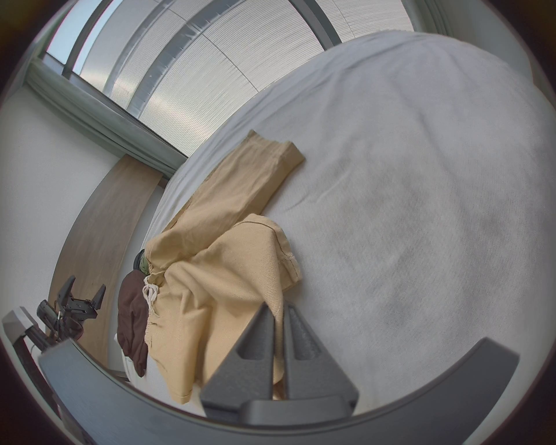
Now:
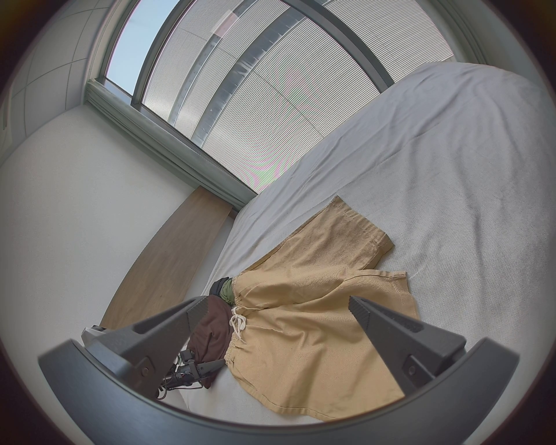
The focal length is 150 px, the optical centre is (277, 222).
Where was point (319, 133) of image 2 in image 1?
[256, 89]
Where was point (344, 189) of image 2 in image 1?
[261, 123]
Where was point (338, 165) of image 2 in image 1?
[263, 108]
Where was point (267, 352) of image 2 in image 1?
[174, 324]
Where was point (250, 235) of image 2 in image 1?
[173, 198]
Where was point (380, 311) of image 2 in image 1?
on the gripper
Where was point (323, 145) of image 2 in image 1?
[256, 97]
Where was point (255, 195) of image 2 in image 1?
[187, 159]
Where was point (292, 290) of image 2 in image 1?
[183, 237]
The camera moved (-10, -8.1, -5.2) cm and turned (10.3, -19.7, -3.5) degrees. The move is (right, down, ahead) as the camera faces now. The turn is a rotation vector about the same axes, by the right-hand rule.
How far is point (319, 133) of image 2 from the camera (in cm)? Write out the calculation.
Same point in image 1: (256, 89)
Lens distortion: too large to triangulate
Depth ≈ 100.8 cm
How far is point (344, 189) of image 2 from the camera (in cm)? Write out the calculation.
Same point in image 1: (261, 123)
Lens distortion: too large to triangulate
Depth ≈ 41.5 cm
